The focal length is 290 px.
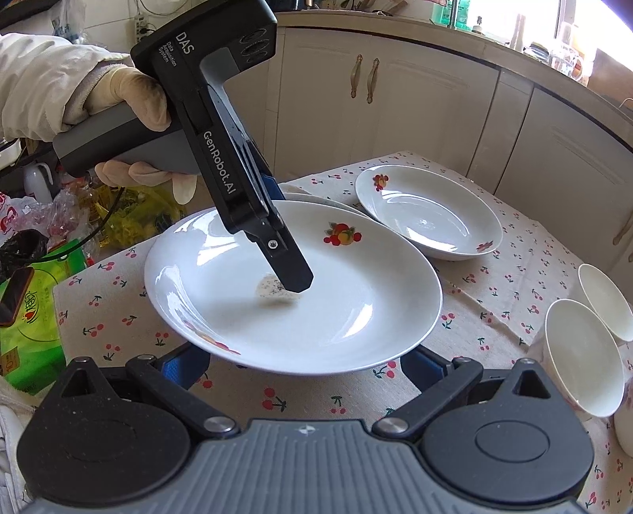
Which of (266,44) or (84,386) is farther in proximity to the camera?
(266,44)

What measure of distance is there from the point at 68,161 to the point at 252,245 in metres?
0.161

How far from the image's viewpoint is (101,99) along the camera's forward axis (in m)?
0.143

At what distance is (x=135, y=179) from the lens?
0.565 feet

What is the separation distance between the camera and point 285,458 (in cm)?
4.7

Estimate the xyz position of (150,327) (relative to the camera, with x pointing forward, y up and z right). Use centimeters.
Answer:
(19.3, -4.1, -11.4)

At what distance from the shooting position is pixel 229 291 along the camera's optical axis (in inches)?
6.41

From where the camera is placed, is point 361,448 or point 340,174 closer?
point 361,448

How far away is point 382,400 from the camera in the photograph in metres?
0.171

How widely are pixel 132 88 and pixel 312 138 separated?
922 mm

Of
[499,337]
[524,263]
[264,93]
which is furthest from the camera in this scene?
[264,93]

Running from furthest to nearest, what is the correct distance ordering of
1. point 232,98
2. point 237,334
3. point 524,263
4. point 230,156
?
point 232,98 → point 524,263 → point 237,334 → point 230,156

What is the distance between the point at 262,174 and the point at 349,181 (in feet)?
0.581

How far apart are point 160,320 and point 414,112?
0.768 metres

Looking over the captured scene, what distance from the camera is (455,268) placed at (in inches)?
10.78

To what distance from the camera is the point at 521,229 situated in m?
0.355

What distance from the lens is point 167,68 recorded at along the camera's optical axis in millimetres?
121

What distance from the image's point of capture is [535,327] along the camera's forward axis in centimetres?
22.3

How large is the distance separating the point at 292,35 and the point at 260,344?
107.4cm

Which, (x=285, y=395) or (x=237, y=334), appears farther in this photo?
(x=285, y=395)

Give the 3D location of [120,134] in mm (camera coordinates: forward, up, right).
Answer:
(155, 93, -127)

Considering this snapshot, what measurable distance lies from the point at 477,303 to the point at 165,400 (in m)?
0.251

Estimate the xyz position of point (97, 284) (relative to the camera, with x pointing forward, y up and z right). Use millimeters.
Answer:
(214, -12, -186)
